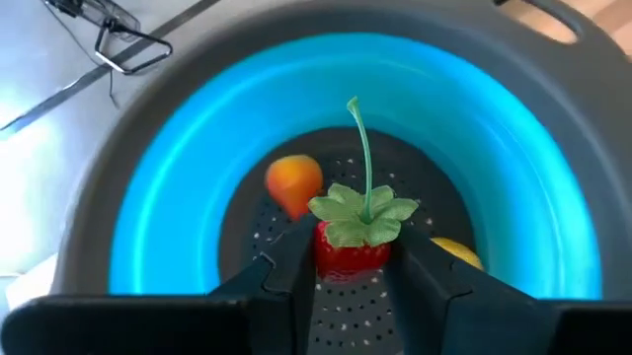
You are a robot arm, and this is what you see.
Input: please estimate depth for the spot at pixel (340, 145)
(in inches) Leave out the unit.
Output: 7.4
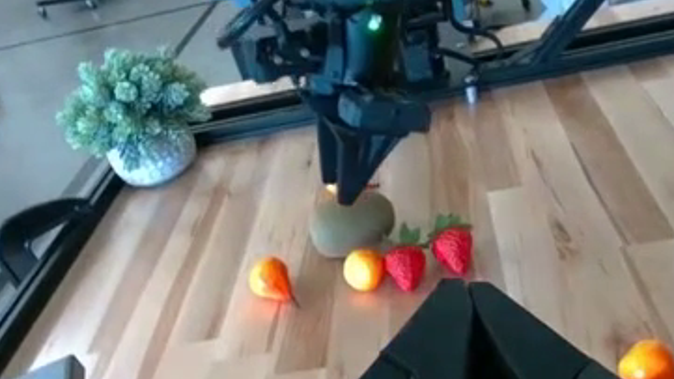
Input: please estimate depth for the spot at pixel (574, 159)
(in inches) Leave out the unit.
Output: 21.2
